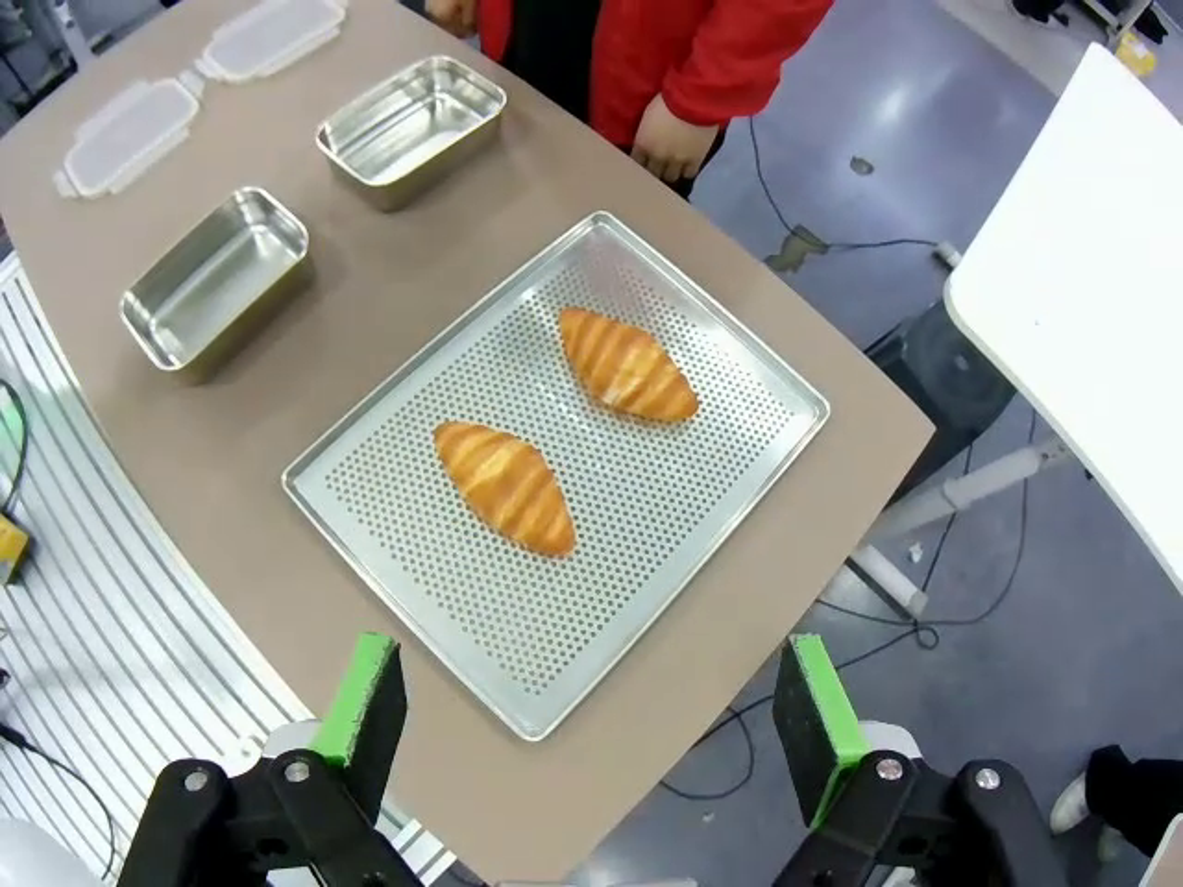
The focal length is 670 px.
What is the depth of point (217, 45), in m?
0.690
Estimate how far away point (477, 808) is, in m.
0.482
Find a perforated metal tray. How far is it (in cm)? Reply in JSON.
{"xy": [527, 627], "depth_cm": 53.2}
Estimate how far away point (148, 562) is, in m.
0.629
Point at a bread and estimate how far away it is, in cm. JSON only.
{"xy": [500, 472], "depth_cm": 51.5}
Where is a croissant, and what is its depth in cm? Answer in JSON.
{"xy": [621, 364], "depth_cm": 56.1}
